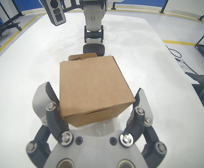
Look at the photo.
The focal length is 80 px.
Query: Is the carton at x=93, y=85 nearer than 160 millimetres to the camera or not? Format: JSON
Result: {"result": true}
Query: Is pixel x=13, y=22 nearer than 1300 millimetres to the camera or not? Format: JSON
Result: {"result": false}
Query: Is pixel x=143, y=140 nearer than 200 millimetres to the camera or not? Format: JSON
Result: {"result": true}
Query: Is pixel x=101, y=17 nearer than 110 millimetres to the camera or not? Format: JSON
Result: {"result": false}
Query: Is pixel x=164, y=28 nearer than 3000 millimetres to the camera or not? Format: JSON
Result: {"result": true}
